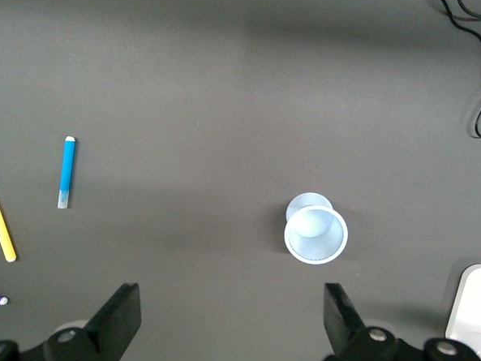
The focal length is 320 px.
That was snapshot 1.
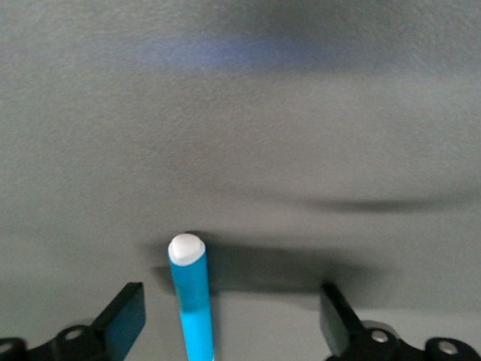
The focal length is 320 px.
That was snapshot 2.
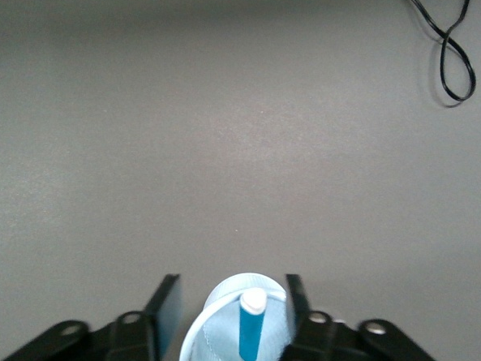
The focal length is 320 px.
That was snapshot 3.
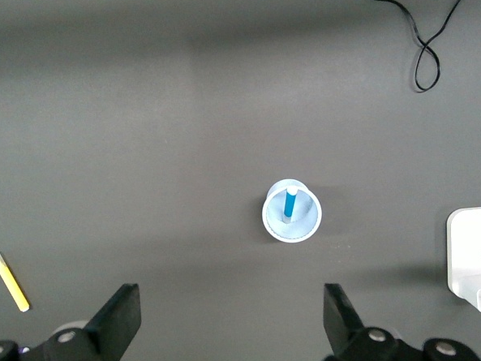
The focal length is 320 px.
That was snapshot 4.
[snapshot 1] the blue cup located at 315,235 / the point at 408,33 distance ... 35.4 cm.
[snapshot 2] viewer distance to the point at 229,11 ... 8.1 cm.
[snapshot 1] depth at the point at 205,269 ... 58.4 cm.
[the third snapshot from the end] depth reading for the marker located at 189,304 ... 13.9 cm.
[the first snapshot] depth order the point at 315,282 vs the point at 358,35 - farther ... The point at 315,282.
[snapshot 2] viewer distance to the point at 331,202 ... 10.9 cm.
